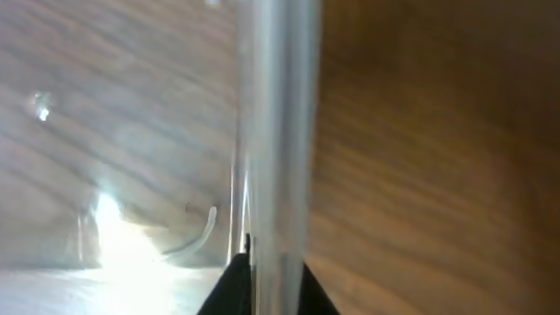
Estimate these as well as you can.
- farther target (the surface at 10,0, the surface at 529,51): surface at 529,51
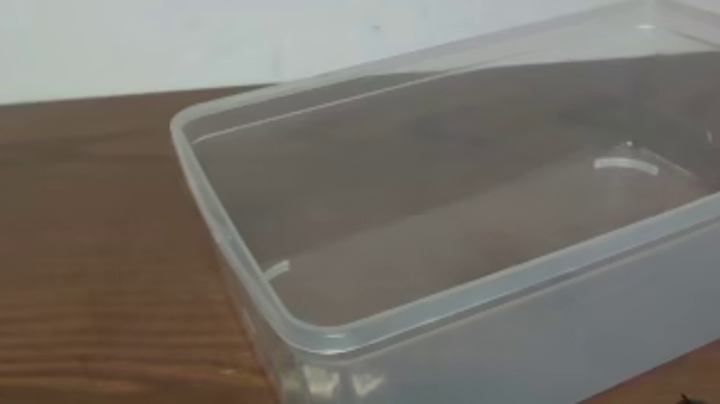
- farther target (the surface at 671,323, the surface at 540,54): surface at 540,54
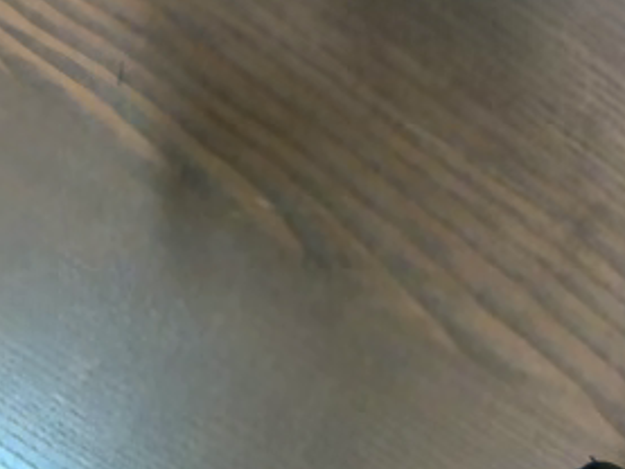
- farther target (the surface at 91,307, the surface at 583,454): surface at 583,454
